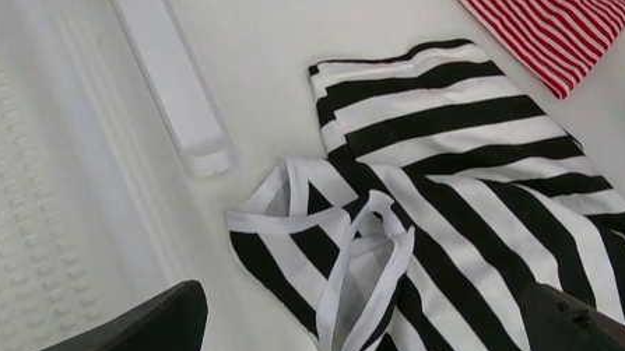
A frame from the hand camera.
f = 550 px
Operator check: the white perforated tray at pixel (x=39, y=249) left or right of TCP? Left.
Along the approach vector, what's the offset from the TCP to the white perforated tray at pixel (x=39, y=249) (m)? 0.13 meters.
